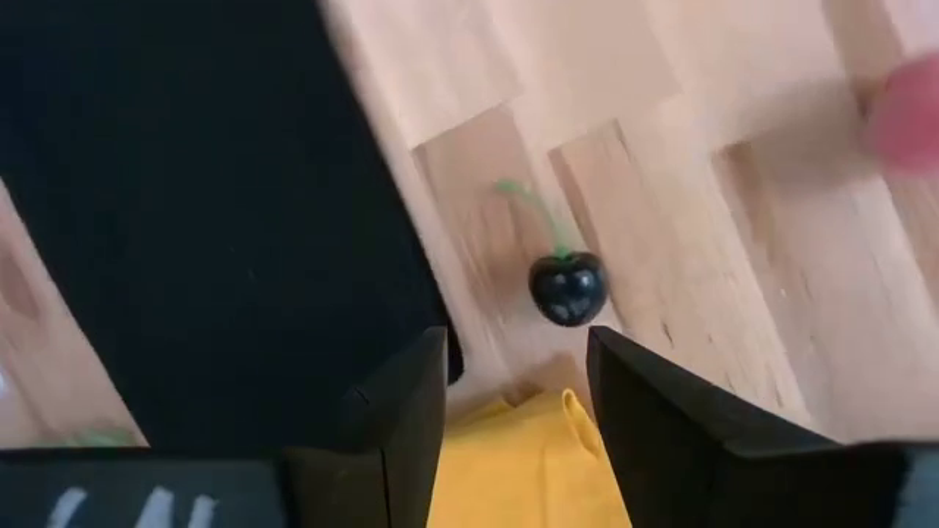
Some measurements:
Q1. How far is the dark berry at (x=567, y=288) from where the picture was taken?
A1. 15.0cm.

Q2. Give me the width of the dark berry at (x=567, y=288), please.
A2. 2.4cm.

